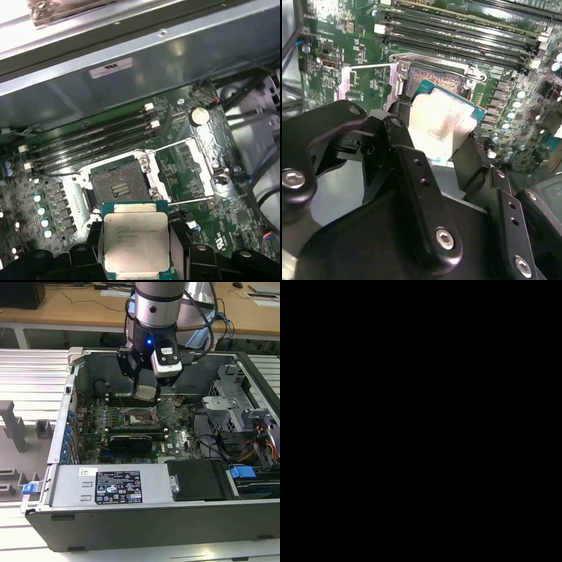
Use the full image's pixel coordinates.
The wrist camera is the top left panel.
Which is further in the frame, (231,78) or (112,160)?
(231,78)

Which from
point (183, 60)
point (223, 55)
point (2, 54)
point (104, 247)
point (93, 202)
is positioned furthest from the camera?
point (2, 54)

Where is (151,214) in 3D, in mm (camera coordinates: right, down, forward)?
(7, 50, 154)

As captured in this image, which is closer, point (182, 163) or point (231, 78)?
point (182, 163)

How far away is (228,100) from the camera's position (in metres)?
0.29

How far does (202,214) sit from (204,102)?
128 mm

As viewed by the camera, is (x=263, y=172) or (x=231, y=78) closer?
(x=263, y=172)

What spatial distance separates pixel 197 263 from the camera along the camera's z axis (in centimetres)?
10.0

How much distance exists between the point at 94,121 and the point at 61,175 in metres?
0.07

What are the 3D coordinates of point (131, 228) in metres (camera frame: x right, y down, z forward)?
(-0.006, 0.058, 0.152)

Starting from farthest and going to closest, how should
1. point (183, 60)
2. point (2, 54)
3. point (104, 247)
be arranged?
point (2, 54) → point (183, 60) → point (104, 247)

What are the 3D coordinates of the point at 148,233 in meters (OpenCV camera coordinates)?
(0.006, 0.061, 0.152)

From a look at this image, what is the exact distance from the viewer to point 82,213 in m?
0.26

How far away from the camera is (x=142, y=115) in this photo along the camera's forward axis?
269mm

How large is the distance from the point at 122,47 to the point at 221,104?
0.624 feet

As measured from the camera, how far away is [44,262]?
97mm

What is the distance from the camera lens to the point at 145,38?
0.13 meters

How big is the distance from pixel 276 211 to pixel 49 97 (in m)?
0.28

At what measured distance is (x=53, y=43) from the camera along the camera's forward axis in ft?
0.40

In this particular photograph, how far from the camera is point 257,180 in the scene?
24.0 cm

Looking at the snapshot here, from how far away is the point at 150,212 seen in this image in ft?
0.51

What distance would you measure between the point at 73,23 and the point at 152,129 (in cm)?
17.9

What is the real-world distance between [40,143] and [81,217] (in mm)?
97
